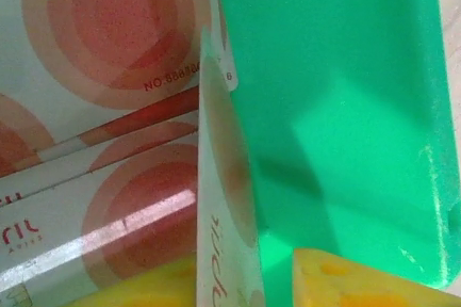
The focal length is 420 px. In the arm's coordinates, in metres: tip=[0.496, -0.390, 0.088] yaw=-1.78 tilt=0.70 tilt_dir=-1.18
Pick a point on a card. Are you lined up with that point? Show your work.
Card: at (5, 267)
Spot straight below the gripper: (168, 212)
Offset right in the image ≈ -0.046 m
Offset up in the image ≈ -0.006 m
Image right, in the arm's axes = (cos(yaw), sin(yaw)) = (cos(-1.78), sin(-1.78)) = (-0.208, -0.978)
Image up, in the arm's axes = (-sin(yaw), cos(yaw)) = (0.978, -0.208)
Move = offset right × image right + offset up × image up = -0.046 × (-0.208, -0.978) + (-0.006) × (0.978, -0.208) = (0.004, 0.046) m
New position = tip + move = (0.496, -0.390) + (0.004, 0.046) = (0.500, -0.344) m
Length of the move = √(0.004² + 0.046²) = 0.046 m
Lined up (within 0.02 m)? 0.046 ≥ 0.02, so no
